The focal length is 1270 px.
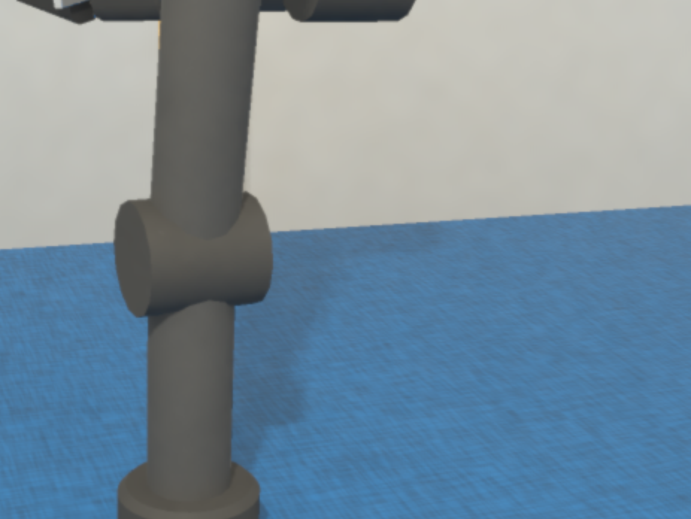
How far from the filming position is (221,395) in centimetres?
59.2

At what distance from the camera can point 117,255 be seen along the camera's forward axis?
0.59 metres

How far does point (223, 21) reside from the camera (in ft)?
1.70

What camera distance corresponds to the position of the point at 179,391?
1.914 feet

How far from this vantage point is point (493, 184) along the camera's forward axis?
269.4 centimetres

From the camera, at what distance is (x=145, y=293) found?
1.834ft

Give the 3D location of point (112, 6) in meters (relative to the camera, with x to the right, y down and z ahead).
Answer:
(-0.132, -0.144, 0.734)

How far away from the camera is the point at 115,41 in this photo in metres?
2.60

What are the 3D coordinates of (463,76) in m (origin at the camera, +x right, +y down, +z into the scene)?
(0.242, -0.374, 2.625)

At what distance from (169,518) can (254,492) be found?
47 millimetres

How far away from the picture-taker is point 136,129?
8.723 feet

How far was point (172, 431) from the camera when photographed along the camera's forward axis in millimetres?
590

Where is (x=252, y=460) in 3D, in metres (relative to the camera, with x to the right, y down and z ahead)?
(-0.053, 0.114, 0.721)
